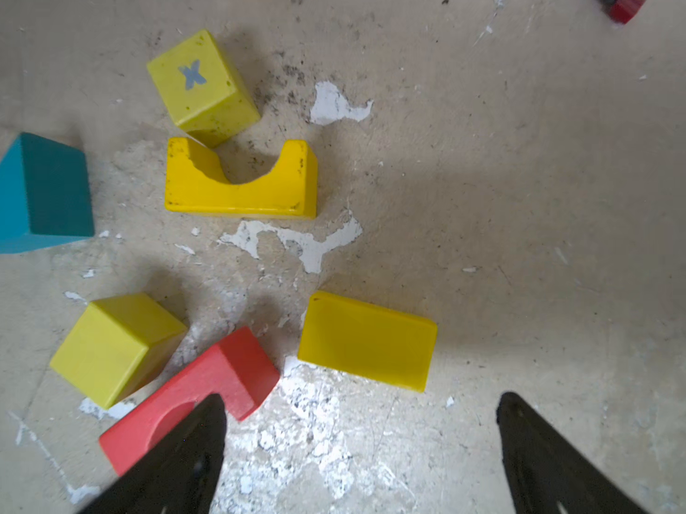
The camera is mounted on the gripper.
1. Which side of the yellow arch is its near side to the gripper, right or left, as the camera sees it?
right
2. Using the usual image convention with the origin at the top-left corner, which has a smaller row index: the plain yellow cube at (116, 347) or the teal wedge?
the teal wedge
3. If the image is cropped to the columns between its left edge and the plain yellow cube at (116, 347)'s center, is the yellow brick at (366, 340)'s center inside the crop?
no
4. Seen from the camera, would moving leftward make the gripper's sideways miss of the teal wedge worse?
no
5. Which of the yellow brick at (366, 340) or the yellow arch sits with a smaller gap to the image's upper border?
the yellow arch
6. Suppose the plain yellow cube at (116, 347) is dragged straight away from the yellow brick at (366, 340). Which way does it move in the camera's view, right or left?
left
